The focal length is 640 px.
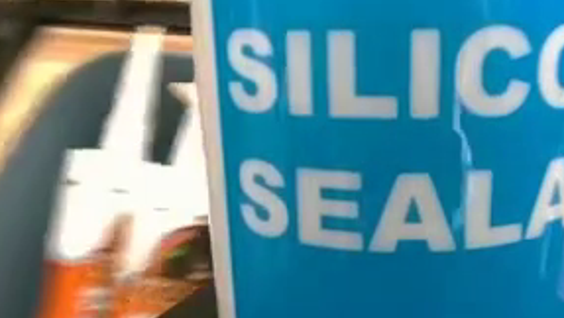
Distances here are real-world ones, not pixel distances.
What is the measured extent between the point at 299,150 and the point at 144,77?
0.966ft

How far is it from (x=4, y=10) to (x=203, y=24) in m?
0.63

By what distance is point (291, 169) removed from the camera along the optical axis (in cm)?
6.1

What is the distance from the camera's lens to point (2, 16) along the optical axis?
0.63 meters

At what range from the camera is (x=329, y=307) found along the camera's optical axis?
0.06 m

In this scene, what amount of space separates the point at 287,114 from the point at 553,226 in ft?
0.10

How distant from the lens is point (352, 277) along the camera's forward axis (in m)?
0.06

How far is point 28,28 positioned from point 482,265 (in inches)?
24.58

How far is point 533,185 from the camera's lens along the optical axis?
0.06m

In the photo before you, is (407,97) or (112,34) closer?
(407,97)

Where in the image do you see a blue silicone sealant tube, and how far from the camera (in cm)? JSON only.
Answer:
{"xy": [401, 167], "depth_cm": 5.8}

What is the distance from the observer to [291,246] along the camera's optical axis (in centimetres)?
6.3

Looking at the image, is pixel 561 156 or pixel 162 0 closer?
pixel 561 156

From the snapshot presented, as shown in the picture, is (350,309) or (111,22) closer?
(350,309)

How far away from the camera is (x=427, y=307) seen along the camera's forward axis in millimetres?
61

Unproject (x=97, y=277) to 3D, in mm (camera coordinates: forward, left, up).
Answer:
(317, 90, -59)

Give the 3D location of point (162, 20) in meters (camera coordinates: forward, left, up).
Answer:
(0.548, 0.099, 0.116)

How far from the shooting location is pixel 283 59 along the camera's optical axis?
0.193 feet
